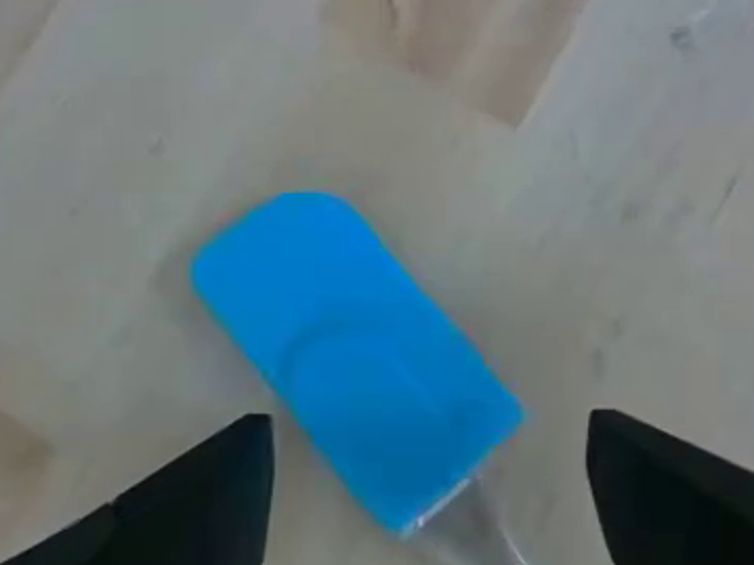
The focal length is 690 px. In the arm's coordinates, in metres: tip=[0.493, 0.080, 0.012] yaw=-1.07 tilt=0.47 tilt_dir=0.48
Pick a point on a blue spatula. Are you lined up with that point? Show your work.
Blue spatula: pixel (349, 387)
Where the gripper would land: (439, 446)
Gap right in the picture ~ -0.015 m
Gap up in the picture ~ 0.010 m
Picture right, in the arm's axes = (cos(yaw), sin(yaw)) = (cos(-1.07), sin(-1.07)) = (0.480, -0.877)
Picture up, in the arm's axes = (-sin(yaw), cos(yaw)) = (0.877, 0.480)
Move = gap right * picture right + gap up * picture up = -0.015 * (0.480, -0.877) + 0.010 * (0.877, 0.480) = (0.002, 0.018) m
Goal = tip + move = (0.493, 0.080) + (0.002, 0.018) = (0.495, 0.098) m
Length of the move = sqrt(0.002**2 + 0.018**2) = 0.018 m
Lined up (within 0.02 m)? 0.018 < 0.02, so yes
